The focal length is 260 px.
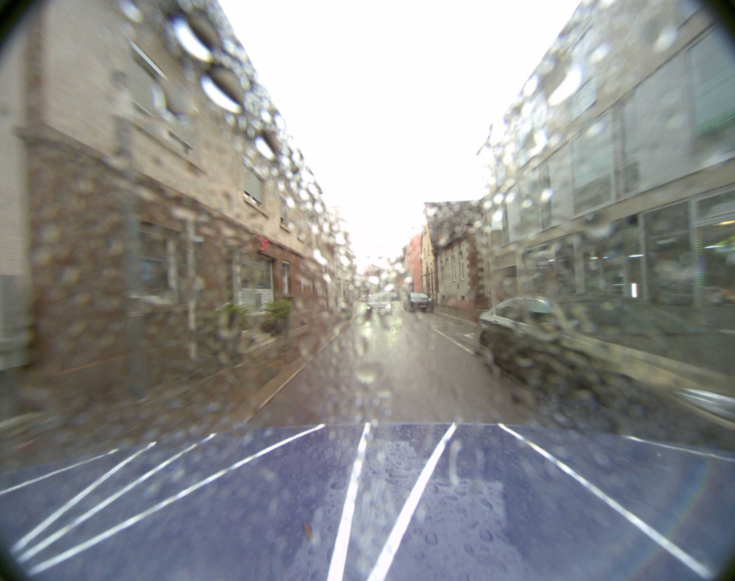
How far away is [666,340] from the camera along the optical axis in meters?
3.22

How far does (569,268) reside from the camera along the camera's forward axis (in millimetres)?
8981

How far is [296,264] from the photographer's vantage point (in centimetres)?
1232

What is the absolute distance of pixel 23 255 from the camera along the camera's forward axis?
298 centimetres

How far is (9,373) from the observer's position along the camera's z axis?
2.79 meters

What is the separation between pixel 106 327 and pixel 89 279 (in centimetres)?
70

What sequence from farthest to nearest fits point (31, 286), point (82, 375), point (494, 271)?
point (494, 271) > point (82, 375) > point (31, 286)

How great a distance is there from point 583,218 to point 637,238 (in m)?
1.80

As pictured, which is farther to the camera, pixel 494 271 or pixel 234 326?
pixel 494 271

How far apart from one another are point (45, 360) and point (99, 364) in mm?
578

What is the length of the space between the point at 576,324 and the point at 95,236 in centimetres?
800

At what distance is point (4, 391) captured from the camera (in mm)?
2936

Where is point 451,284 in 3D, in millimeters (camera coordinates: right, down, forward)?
(7550, -789, 23619)

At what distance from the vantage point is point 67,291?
3.24 m

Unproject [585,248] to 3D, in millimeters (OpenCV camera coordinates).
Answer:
(7030, -1441, 8358)

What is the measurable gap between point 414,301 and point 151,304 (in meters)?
16.3

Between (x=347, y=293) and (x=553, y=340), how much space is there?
27326 millimetres

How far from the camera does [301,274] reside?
44.4 feet

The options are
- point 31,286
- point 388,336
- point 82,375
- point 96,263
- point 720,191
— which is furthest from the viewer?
point 388,336

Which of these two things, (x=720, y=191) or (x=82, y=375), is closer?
(x=82, y=375)

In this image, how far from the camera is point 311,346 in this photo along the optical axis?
8.01 meters

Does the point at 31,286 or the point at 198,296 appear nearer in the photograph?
the point at 31,286

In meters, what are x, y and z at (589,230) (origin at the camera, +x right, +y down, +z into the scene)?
(6.77, -1.93, 7.93)
